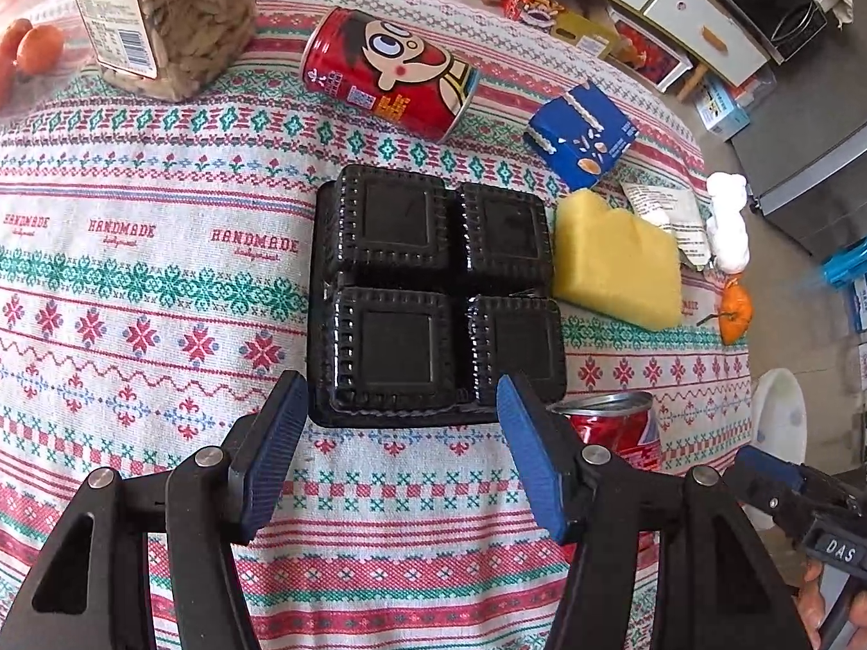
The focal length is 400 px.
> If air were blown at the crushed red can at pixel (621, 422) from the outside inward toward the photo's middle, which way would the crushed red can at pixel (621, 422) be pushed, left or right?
Left
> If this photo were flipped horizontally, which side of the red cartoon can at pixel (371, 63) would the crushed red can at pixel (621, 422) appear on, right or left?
Left
